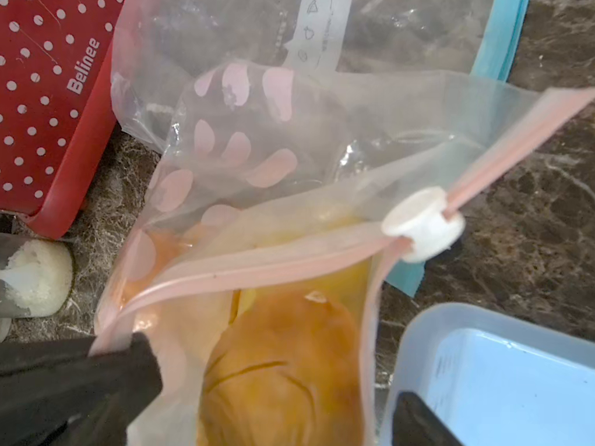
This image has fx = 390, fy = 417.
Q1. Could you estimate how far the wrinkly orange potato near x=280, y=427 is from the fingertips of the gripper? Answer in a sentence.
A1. Distance from the claw tips to the wrinkly orange potato near x=280, y=427 is estimated at 0.007 metres.

